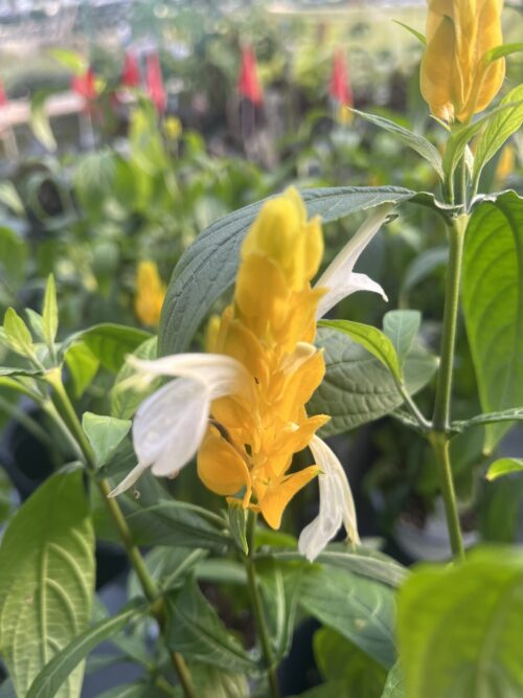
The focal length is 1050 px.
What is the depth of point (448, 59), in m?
0.342
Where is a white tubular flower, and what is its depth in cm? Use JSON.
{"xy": [180, 409], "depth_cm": 27.4}
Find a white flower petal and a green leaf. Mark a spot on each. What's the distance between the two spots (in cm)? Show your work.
White flower petal: at (328, 503), depth ≈ 34.4 cm
Green leaf: at (225, 257), depth ≈ 32.4 cm
Gap in the image plane ≈ 8.6 cm
Depth gap = 34.4 - 32.4 = 2.0 cm
Straight-line distance = sqrt(gap in the image plane^2 + depth gap^2) = sqrt(8.6^2 + 2.0^2) = 8.8 cm
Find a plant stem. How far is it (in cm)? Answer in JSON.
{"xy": [445, 384], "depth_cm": 39.1}
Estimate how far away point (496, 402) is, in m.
0.445
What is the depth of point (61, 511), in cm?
42.9
